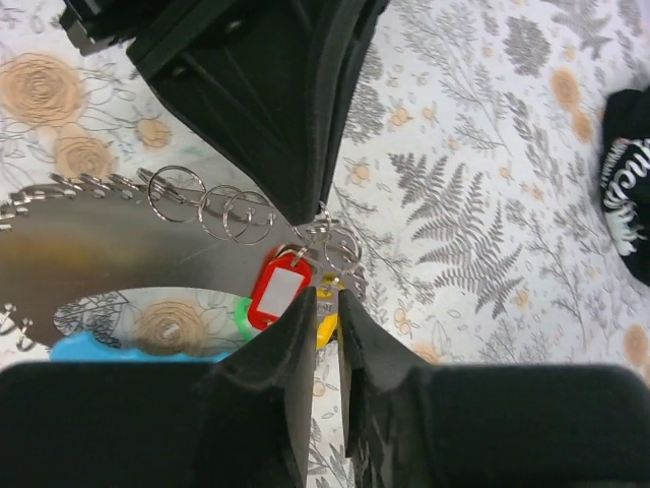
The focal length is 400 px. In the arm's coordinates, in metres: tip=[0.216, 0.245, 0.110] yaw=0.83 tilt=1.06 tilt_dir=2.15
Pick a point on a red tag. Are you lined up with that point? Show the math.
Red tag: at (271, 304)
Where the gripper would land if it went straight down: (275, 299)
Gap right in the image ≈ -0.002 m
Gap up in the image ≈ -0.003 m
Image right, in the arm's axes = (cos(yaw), sin(yaw)) = (cos(0.83), sin(0.83)) = (0.675, 0.738)
Image up, in the arm's axes = (-sin(yaw), cos(yaw)) = (-0.738, 0.675)
Move = gap right × image right + gap up × image up = -0.002 × (0.675, 0.738) + (-0.003) × (-0.738, 0.675) = (0.001, -0.004) m
Goal = tip + move = (0.216, 0.245) + (0.001, -0.004) = (0.217, 0.241) m
Length of the move = √(0.001² + (-0.004)²) = 0.004 m
Lined up (within 0.02 m)? 0.004 < 0.02, so yes
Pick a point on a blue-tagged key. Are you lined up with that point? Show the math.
Blue-tagged key: at (79, 346)
Where the gripper would land if it went straight down: (275, 299)
Gap right in the image ≈ -0.092 m
Gap up in the image ≈ -0.023 m
Image right, in the arm's axes = (cos(yaw), sin(yaw)) = (cos(0.83), sin(0.83)) = (0.675, 0.738)
Image up, in the arm's axes = (-sin(yaw), cos(yaw)) = (-0.738, 0.675)
Move = gap right × image right + gap up × image up = -0.092 × (0.675, 0.738) + (-0.023) × (-0.738, 0.675) = (-0.045, -0.083) m
Goal = tip + move = (0.216, 0.245) + (-0.045, -0.083) = (0.171, 0.162) m
Length of the move = √((-0.045)² + (-0.083)²) = 0.094 m
Lined up (within 0.02 m)? 0.094 ≥ 0.02, so no
